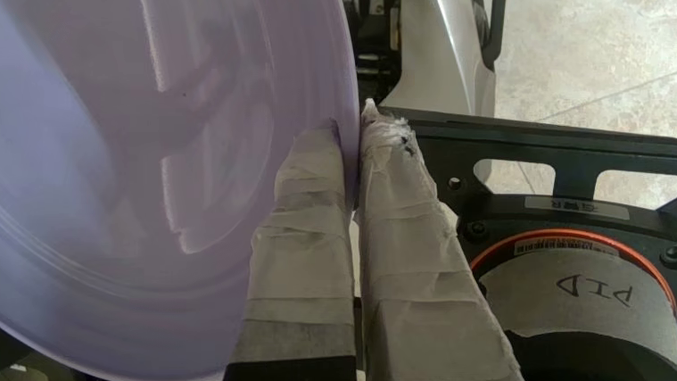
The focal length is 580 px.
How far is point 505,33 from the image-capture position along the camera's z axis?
0.982 metres

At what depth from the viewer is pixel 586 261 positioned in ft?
0.750

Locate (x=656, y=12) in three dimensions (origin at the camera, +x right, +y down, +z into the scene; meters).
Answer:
(0.488, -0.273, 0.896)

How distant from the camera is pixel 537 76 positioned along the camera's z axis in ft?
3.324

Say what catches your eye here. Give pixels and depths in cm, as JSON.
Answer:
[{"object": "lilac plate", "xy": [42, 91], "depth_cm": 20.1}]

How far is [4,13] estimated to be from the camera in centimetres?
18.9

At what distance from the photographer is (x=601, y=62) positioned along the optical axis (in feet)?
3.171

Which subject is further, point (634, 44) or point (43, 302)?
point (634, 44)

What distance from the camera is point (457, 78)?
771 mm

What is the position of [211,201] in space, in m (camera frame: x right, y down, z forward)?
(-0.043, 0.003, 0.196)

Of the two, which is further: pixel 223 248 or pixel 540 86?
pixel 540 86

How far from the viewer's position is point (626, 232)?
0.241 m

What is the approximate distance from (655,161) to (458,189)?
0.264 ft

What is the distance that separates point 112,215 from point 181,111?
5.1cm

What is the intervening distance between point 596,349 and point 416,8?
0.617 metres

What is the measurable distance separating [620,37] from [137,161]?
92.7cm

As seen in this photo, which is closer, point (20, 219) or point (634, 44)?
point (20, 219)

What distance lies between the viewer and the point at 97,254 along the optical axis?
0.212 m
